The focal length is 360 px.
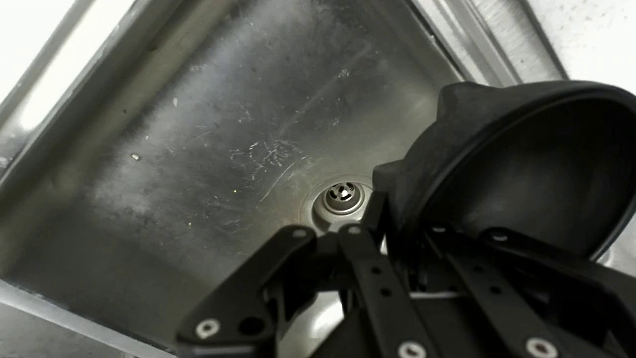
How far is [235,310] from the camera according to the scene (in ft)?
0.29

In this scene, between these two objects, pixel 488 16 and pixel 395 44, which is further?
pixel 395 44

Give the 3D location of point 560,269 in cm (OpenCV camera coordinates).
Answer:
(6.8, 2.7, 10.4)

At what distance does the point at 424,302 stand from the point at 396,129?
31.8 cm

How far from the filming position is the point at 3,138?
8.83 inches

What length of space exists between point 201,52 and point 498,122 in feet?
0.94

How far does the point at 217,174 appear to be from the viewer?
40.0 cm

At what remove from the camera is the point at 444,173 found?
122mm

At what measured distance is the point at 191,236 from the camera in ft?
1.42

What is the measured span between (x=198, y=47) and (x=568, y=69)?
0.29m

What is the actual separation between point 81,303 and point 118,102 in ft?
0.59

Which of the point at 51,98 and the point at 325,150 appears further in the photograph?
the point at 325,150

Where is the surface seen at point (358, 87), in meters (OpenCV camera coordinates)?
(0.037, -0.088, 0.365)

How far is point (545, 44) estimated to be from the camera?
230 mm

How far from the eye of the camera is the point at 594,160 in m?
0.16

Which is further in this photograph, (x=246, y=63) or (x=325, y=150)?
(x=325, y=150)

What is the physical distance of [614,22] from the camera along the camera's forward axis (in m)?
0.23

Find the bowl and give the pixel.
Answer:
(527, 168)
